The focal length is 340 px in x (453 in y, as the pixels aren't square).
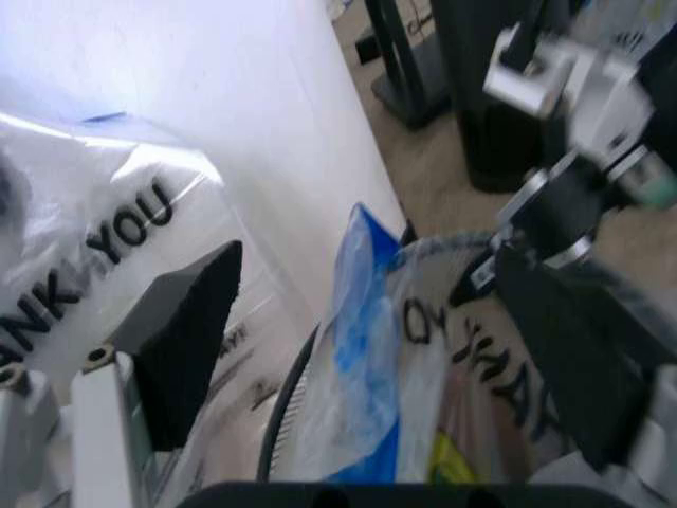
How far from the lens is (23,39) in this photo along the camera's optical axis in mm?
306

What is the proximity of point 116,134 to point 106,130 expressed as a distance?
16 millimetres

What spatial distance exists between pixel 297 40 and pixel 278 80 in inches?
2.73

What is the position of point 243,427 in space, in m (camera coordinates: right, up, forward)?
(-0.116, -0.157, 0.424)

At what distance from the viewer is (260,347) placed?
0.399 m

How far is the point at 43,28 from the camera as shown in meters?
0.315

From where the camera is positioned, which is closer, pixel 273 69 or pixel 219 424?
pixel 219 424

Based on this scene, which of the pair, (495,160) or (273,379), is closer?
(273,379)

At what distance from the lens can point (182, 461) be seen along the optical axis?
0.364 metres

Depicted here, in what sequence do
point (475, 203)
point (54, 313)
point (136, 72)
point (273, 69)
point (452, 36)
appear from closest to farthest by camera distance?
1. point (54, 313)
2. point (136, 72)
3. point (273, 69)
4. point (452, 36)
5. point (475, 203)

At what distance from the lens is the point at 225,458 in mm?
402

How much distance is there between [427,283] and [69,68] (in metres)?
0.368

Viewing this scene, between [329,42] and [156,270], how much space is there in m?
0.424

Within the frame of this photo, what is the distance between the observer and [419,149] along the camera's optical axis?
1051 mm

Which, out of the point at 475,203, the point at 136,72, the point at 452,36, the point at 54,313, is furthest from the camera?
the point at 475,203

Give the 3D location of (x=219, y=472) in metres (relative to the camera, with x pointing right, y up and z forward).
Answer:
(-0.135, -0.184, 0.392)

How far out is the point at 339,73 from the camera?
2.035ft

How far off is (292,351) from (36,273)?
248 mm

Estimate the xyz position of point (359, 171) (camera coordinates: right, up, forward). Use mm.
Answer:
(42, 124, 667)

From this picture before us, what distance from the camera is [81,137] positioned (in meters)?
0.288

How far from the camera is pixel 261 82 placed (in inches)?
19.53

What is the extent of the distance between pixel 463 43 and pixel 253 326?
53.9cm

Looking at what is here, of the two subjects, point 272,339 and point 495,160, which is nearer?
point 272,339
